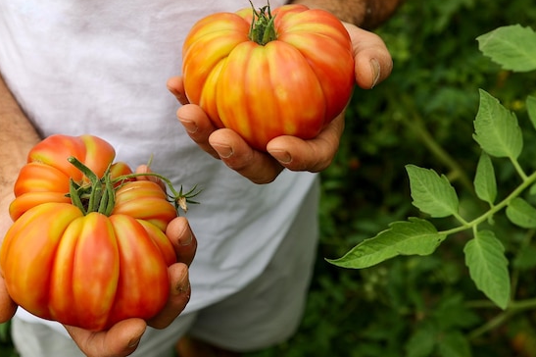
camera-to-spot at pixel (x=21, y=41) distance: 82.8 cm
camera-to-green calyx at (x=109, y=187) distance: 69.6 cm
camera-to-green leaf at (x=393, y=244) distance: 66.0 cm
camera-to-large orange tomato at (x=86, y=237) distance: 68.1 cm
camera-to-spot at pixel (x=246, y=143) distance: 73.4 cm
